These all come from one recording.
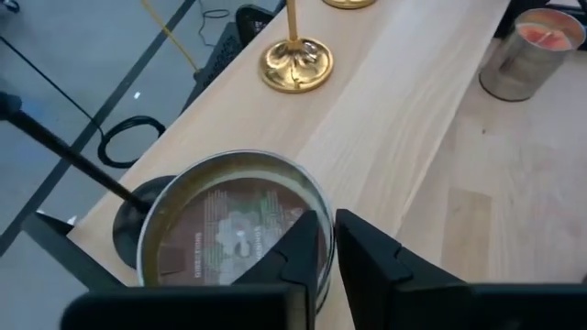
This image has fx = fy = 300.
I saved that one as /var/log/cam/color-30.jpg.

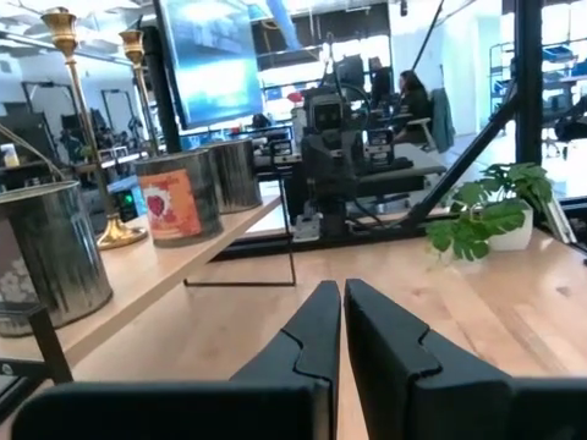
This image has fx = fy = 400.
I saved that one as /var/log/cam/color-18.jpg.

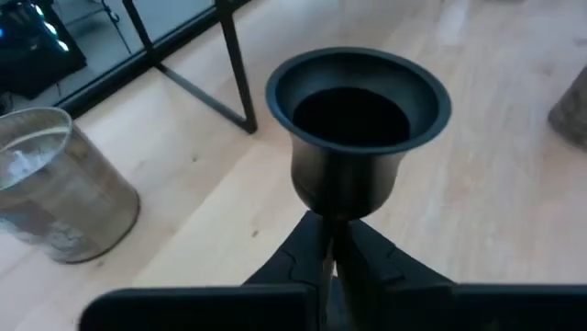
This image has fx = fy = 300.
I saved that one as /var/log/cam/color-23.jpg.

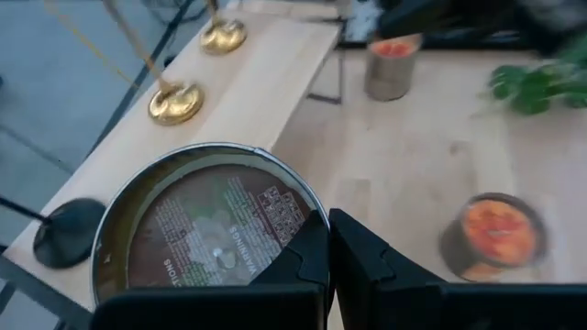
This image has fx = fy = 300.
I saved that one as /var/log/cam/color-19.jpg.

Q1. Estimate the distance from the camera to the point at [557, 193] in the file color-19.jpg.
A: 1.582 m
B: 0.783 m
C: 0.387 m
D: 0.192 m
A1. C: 0.387 m

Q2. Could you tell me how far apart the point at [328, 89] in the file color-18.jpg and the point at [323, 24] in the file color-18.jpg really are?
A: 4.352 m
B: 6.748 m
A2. A: 4.352 m

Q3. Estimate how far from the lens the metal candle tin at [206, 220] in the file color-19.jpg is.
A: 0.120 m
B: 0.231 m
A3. A: 0.120 m

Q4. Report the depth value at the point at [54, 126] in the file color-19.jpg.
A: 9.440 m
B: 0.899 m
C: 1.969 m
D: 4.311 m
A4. C: 1.969 m

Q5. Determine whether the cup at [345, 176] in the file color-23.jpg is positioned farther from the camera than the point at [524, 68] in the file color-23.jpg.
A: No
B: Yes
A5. A: No

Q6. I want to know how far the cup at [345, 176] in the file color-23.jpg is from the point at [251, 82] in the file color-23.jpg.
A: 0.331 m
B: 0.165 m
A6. A: 0.331 m

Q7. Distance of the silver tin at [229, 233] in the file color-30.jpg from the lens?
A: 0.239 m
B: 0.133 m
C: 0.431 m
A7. B: 0.133 m

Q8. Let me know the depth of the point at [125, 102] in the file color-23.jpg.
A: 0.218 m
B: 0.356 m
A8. B: 0.356 m

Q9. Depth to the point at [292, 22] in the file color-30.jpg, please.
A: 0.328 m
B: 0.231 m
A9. B: 0.231 m

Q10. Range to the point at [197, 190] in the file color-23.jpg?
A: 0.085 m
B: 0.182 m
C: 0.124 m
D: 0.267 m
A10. D: 0.267 m

